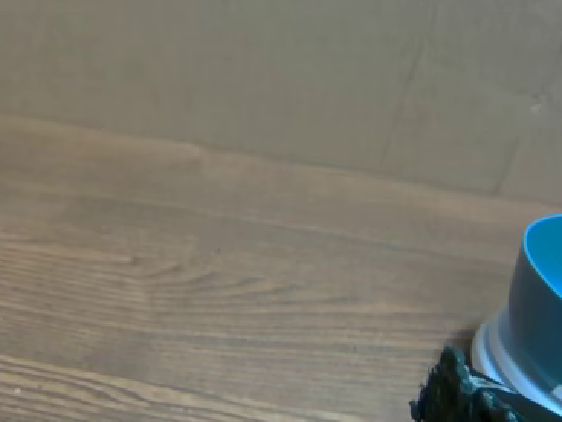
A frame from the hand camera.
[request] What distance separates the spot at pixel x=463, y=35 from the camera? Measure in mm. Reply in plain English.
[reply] The spot at pixel x=463, y=35 has a depth from the camera of 566 mm.
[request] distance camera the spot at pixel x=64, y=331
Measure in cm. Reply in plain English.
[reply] The spot at pixel x=64, y=331 appears at a camera distance of 30.5 cm.
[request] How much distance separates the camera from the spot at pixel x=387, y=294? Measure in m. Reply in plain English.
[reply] The distance between the lens and the spot at pixel x=387, y=294 is 0.421 m.
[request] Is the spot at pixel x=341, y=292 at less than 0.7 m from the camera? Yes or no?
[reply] Yes
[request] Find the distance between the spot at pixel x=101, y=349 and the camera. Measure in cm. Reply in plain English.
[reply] The spot at pixel x=101, y=349 lies at roughly 30.0 cm from the camera.
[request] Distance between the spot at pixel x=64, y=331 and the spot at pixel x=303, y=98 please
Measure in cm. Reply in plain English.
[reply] As the crow flies, the spot at pixel x=64, y=331 to the spot at pixel x=303, y=98 is 39.1 cm.
